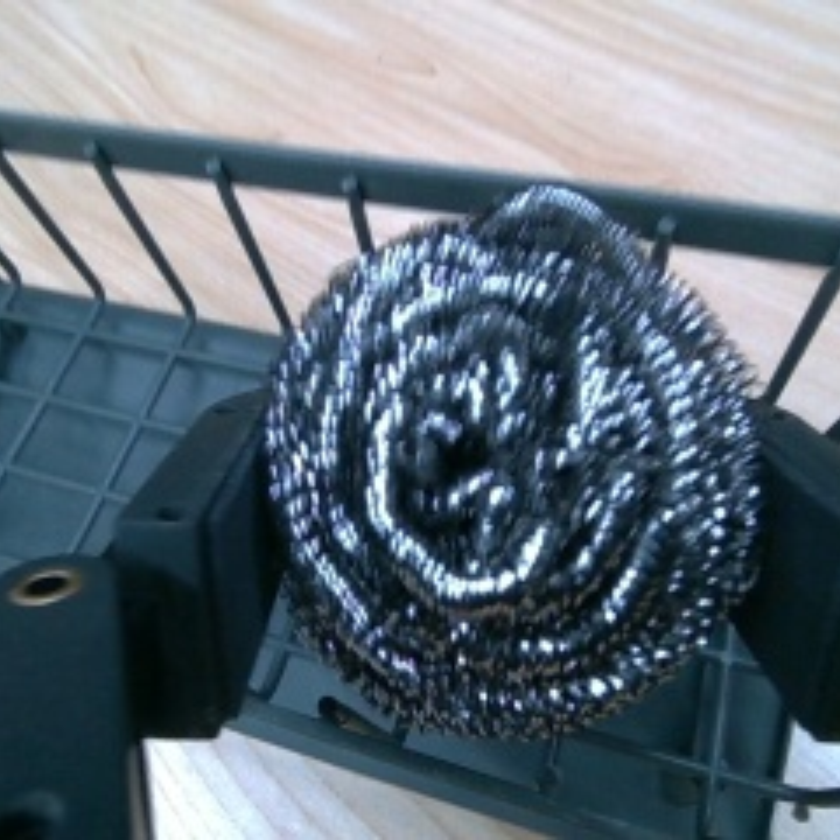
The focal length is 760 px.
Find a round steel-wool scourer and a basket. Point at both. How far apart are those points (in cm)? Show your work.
Round steel-wool scourer: at (509, 425), depth: about 7.3 cm
Basket: at (26, 355), depth: about 20.7 cm
Gap in the image plane: about 11.9 cm
Depth gap = 20.7 - 7.3 = 13.4 cm
Total distance = sqrt(gap in the image plane^2 + depth gap^2) = sqrt(11.9^2 + 13.4^2) = 17.9 cm
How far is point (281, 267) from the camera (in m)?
0.257
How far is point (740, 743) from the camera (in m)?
0.152
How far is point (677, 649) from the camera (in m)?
0.076
